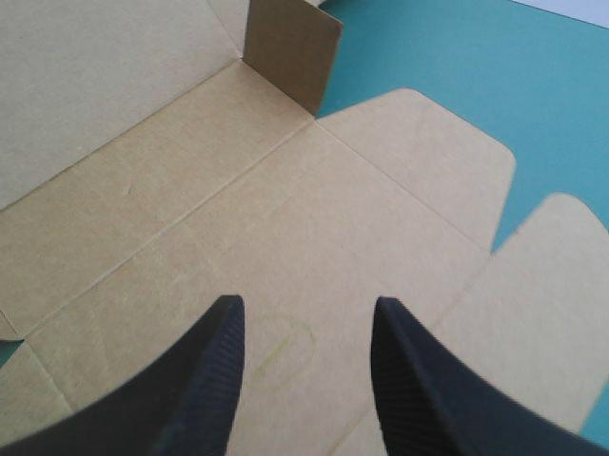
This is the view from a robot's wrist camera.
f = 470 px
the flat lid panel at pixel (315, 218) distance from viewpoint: 14.5 inches.
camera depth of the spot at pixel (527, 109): 17.3 inches.
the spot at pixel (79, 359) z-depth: 12.1 inches.
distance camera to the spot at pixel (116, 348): 12.3 inches.
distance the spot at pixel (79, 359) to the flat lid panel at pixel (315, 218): 7.5 inches.
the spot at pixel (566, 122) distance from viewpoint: 17.1 inches.
